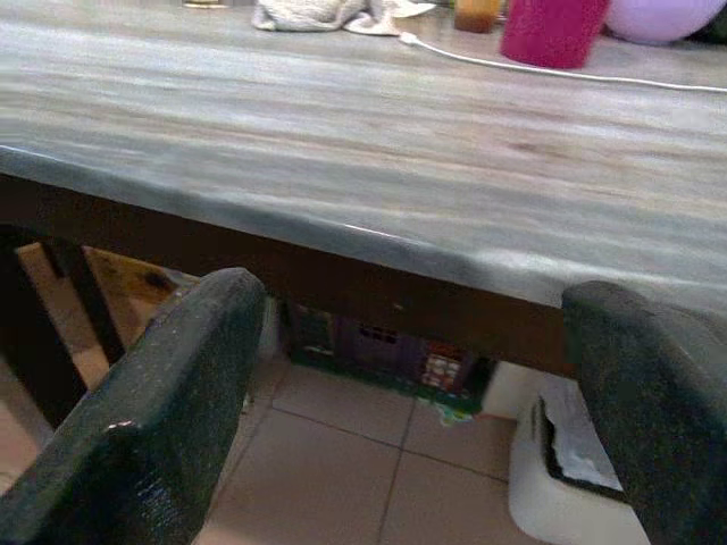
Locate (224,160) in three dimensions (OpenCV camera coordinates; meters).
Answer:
(-0.070, -0.052, 0.229)

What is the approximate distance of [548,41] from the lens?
42.4 centimetres

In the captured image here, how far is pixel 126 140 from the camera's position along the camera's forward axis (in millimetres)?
243

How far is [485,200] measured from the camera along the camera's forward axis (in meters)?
0.213

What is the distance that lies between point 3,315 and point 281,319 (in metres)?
0.550

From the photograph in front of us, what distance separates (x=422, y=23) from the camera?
20.75 inches

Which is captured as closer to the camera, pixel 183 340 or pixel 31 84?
pixel 183 340

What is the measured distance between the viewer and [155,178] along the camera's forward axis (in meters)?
0.216

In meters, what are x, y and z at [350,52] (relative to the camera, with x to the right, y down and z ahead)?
(-0.014, -0.189, 0.412)

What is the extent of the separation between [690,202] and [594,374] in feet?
0.600

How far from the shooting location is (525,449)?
0.777 metres

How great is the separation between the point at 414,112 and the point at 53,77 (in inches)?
9.66

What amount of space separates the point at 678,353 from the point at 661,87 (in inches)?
16.08

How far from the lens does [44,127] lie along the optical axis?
25.0cm

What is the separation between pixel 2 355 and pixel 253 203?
44.4cm

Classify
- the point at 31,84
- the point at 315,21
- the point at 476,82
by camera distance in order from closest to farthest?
the point at 31,84, the point at 476,82, the point at 315,21

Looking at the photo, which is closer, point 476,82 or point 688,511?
point 688,511

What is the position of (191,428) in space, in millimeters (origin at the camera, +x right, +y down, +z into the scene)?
(-25, 23, 66)

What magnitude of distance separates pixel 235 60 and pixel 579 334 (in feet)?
1.180

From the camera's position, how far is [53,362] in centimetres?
53.9

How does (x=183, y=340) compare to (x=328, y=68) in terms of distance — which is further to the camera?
(x=328, y=68)

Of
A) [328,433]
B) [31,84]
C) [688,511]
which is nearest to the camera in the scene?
[688,511]

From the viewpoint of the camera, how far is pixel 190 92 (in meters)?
0.303
